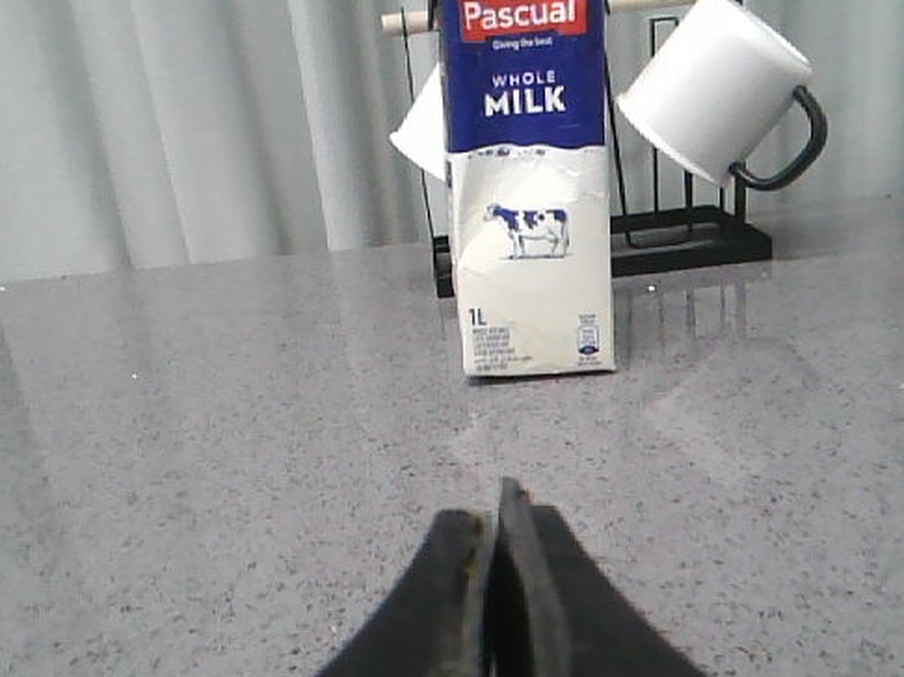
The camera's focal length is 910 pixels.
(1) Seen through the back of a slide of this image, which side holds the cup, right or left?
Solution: left
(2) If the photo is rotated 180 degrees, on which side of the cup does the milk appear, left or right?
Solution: right
